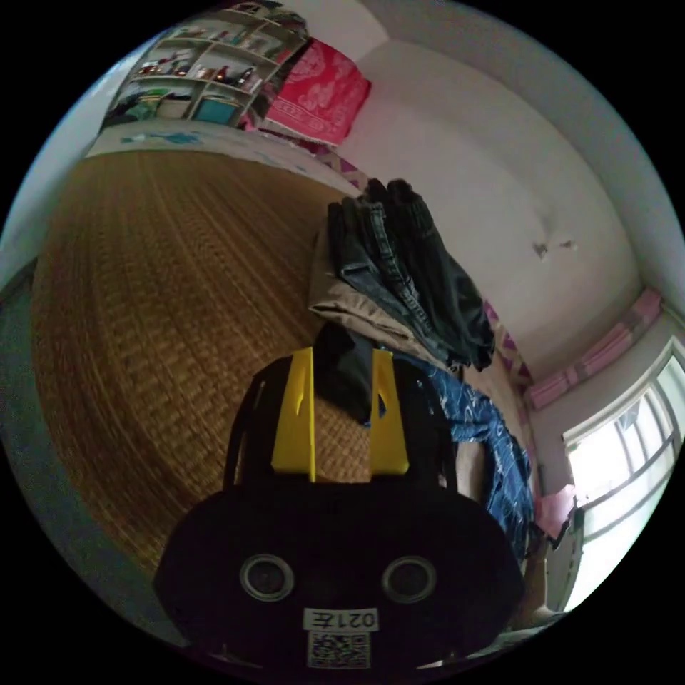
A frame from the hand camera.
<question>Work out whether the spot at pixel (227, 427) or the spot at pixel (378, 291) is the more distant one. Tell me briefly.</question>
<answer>The spot at pixel (378, 291) is further.</answer>
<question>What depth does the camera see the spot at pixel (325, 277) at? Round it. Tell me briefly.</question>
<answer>0.39 m from the camera.</answer>
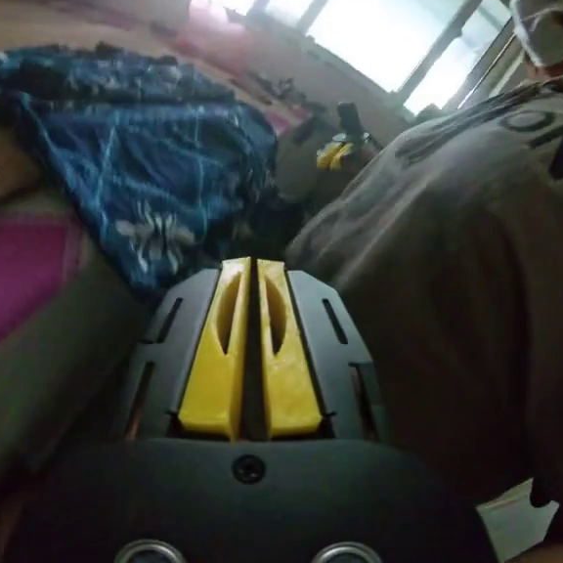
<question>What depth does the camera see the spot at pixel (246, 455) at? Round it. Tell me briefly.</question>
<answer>0.05 m from the camera.</answer>
